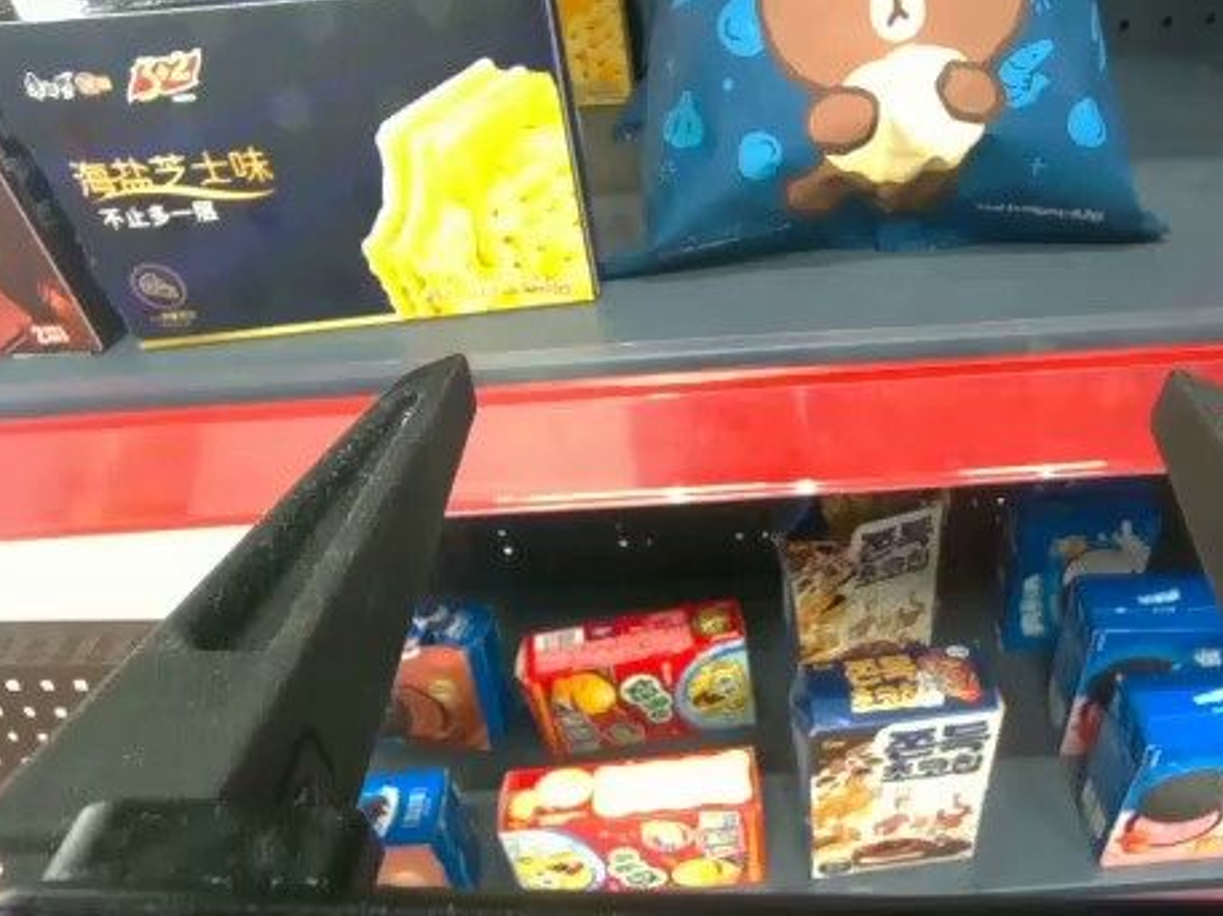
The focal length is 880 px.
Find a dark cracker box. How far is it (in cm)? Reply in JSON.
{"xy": [287, 151], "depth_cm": 25.7}
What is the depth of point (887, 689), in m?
0.480
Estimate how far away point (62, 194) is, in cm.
26.0
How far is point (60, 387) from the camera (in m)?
0.280
